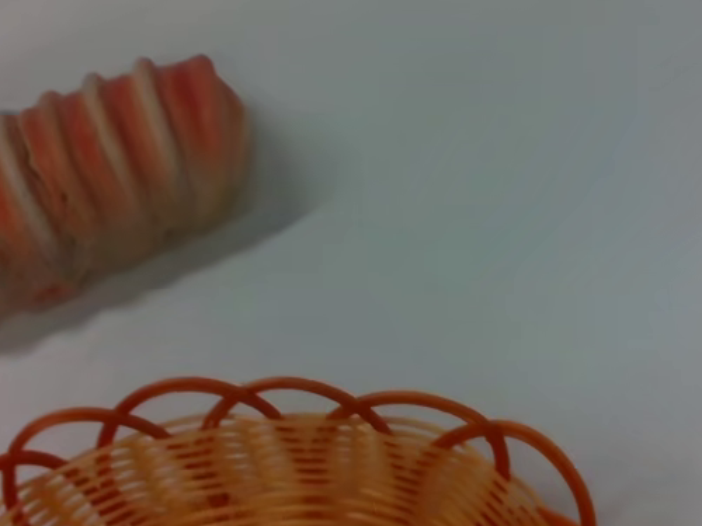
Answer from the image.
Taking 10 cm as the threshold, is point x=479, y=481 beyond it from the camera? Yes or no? yes
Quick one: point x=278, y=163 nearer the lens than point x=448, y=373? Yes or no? no
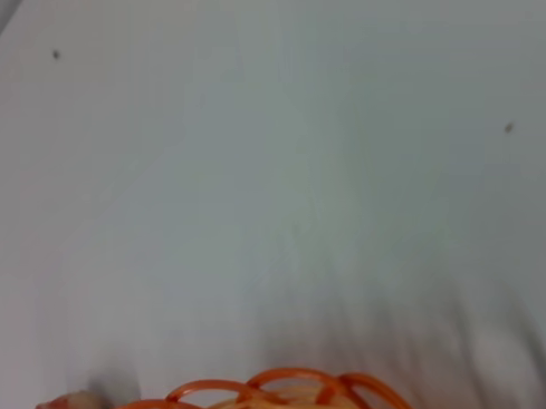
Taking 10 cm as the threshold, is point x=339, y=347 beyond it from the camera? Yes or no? yes
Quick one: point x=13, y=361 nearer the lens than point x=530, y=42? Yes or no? no
